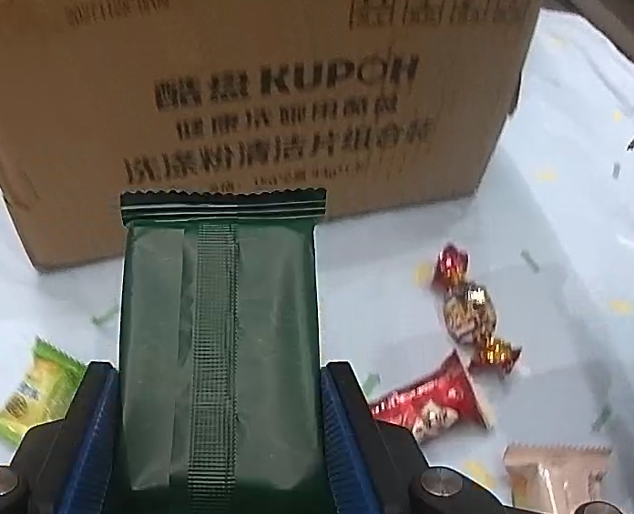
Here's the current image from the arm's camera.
Seen from the camera, the dark green snack packet seen at x=219, y=355 lies at a depth of 0.118 m.
Seen from the camera, the open cardboard box seen at x=251, y=63 lies at a depth of 0.188 m.
Seen from the camera, the pink packet seen at x=551, y=478 lies at a depth of 0.181 m.
Seen from the camera, the green candy seen at x=34, y=398 lies at a depth of 0.189 m.
